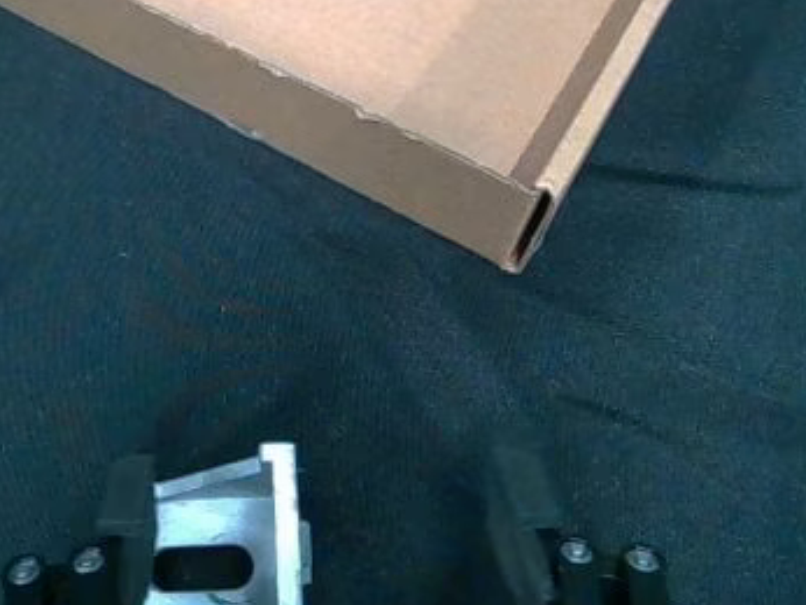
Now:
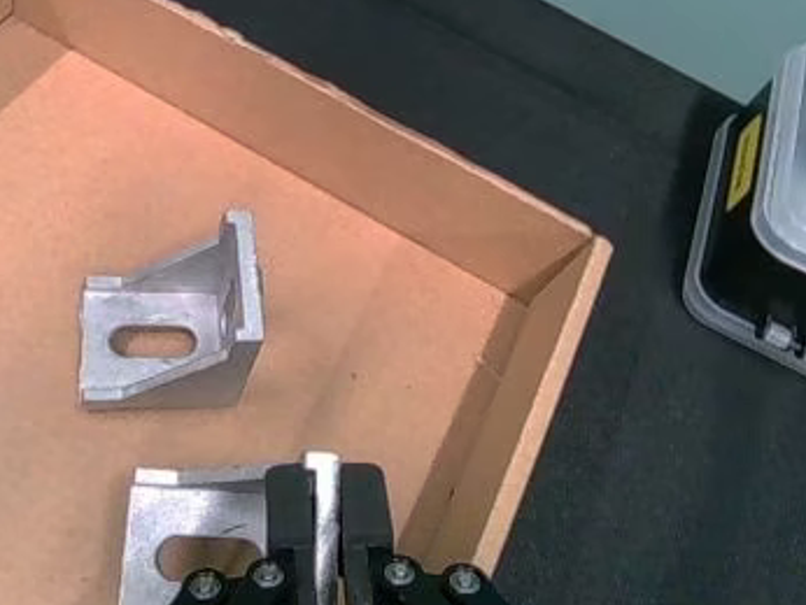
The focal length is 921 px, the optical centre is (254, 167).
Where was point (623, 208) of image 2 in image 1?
out of view
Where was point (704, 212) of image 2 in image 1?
out of view
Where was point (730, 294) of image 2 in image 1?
out of view
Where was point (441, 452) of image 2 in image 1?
out of view
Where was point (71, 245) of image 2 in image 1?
out of view
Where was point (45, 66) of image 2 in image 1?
out of view
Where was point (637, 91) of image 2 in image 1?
out of view
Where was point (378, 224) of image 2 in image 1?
out of view
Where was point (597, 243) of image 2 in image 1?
out of view
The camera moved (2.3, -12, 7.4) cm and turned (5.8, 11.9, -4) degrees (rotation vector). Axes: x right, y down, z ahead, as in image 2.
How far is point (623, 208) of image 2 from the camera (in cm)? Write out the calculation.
In image 1: out of view, so can't triangulate
Estimated depth ≈ 30.5 cm
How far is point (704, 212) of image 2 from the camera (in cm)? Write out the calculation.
In image 1: out of view, so can't triangulate
Estimated depth ≈ 30.0 cm
